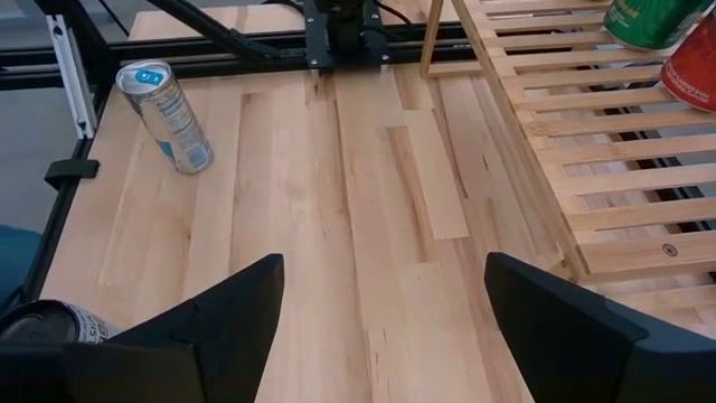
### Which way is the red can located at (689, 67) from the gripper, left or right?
Hmm, right.

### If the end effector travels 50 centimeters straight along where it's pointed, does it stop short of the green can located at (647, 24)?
No.

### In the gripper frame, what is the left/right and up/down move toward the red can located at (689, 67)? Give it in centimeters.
Shift 24.6 centimeters right and 5.6 centimeters up.

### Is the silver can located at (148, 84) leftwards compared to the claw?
Yes.

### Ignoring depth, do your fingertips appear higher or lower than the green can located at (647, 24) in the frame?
In the frame, the fingertips appear lower than the green can located at (647, 24).

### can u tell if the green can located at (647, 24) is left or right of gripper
I'm going with right.

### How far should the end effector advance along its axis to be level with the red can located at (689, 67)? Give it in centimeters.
Approx. 19.9 centimeters.

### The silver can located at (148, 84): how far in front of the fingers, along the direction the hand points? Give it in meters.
0.271 meters from the fingertips.

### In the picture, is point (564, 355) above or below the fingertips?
Point (564, 355) appears below the fingertips in the picture.

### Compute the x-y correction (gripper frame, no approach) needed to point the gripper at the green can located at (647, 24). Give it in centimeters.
It's 23.5 centimeters right and 9.1 centimeters up.

